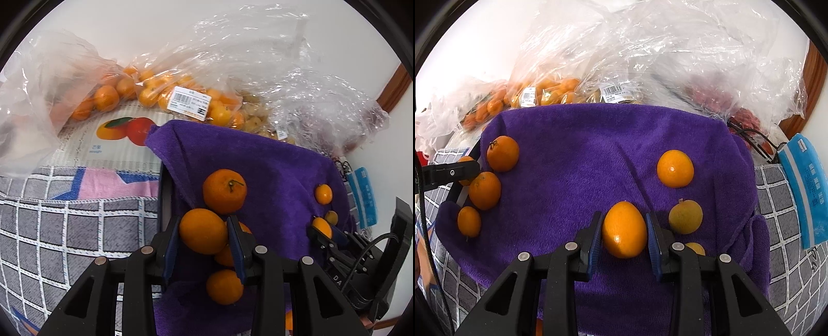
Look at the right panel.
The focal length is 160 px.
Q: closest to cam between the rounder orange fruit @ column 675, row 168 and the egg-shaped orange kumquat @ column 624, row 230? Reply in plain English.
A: Of the rounder orange fruit @ column 675, row 168 and the egg-shaped orange kumquat @ column 624, row 230, nearest the camera position is the egg-shaped orange kumquat.
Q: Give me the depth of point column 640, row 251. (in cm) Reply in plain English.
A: The camera is separated from point column 640, row 251 by 9.7 cm.
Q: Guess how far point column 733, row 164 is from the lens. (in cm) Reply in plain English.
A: Seen from the camera, point column 733, row 164 lies at a depth of 13.4 cm.
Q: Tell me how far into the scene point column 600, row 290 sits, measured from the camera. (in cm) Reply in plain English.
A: The range from the camera to point column 600, row 290 is 9.6 cm.
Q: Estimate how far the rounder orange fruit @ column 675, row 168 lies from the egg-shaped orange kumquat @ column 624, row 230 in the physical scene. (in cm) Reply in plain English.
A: The distance of the egg-shaped orange kumquat @ column 624, row 230 from the rounder orange fruit @ column 675, row 168 is about 6.8 cm.
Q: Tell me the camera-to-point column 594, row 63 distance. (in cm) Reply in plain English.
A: The z-distance from the camera to point column 594, row 63 is 20.1 cm.
